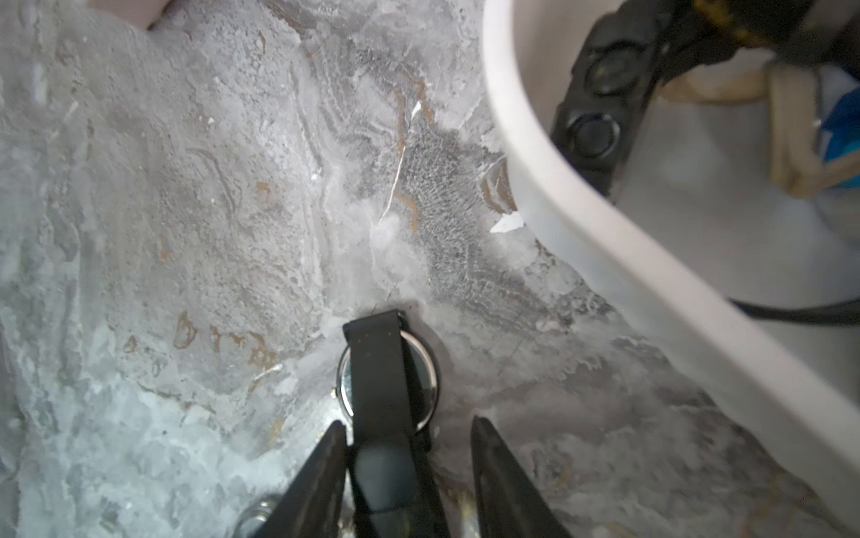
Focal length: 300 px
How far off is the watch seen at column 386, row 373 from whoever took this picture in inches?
~3.9 inches
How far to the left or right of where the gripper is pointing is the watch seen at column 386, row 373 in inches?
left 0.4 inches
